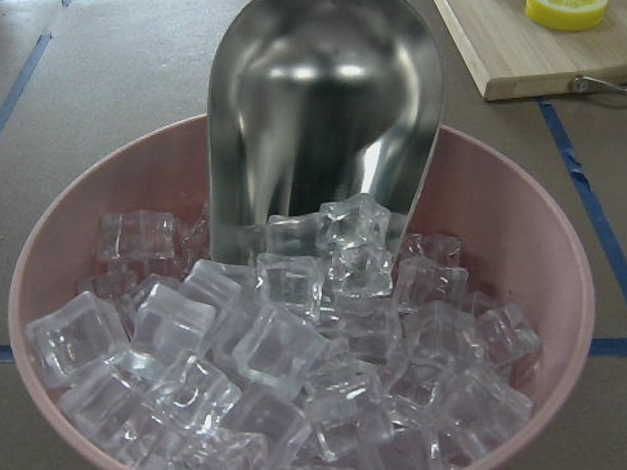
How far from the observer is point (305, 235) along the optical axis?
0.723 feet

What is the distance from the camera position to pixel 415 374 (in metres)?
0.212

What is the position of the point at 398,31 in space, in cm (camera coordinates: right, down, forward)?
(3.3, -8.0, 23.6)

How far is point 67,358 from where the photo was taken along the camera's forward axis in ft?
0.677

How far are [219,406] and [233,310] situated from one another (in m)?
0.032

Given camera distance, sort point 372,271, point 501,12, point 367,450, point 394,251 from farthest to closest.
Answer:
point 501,12 > point 394,251 > point 372,271 > point 367,450

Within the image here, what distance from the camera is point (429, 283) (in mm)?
254

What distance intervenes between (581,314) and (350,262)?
0.259ft

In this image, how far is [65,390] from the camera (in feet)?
0.660

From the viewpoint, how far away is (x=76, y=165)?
1.320 ft

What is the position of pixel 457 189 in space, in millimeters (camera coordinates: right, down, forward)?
(64, -20, 270)

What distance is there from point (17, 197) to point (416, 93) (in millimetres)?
274

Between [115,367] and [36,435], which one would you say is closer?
[115,367]

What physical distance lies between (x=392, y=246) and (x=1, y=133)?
32.4cm

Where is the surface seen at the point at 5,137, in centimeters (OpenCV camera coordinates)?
(-22.1, -7.0, 42.5)

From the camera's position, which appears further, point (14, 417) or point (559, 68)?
point (559, 68)

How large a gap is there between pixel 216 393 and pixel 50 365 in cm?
5.9

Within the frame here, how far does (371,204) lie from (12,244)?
23.7cm

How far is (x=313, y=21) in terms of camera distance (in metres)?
0.225

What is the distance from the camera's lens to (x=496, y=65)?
441 mm

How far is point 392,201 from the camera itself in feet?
0.815

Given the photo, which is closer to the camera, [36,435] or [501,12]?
[36,435]

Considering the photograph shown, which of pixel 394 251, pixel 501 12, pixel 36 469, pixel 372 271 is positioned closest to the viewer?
pixel 372 271
